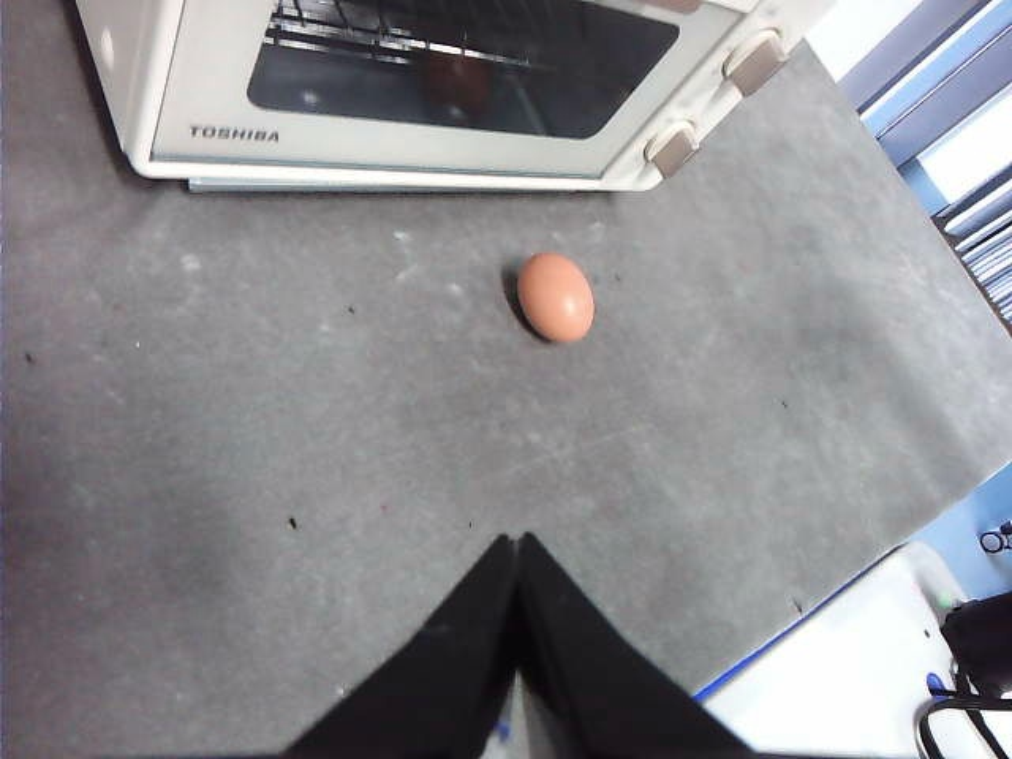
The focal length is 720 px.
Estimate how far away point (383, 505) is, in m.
0.343
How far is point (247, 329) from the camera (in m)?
0.349
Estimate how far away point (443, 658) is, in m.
0.082
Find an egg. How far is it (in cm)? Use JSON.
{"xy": [554, 288], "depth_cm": 43.8}
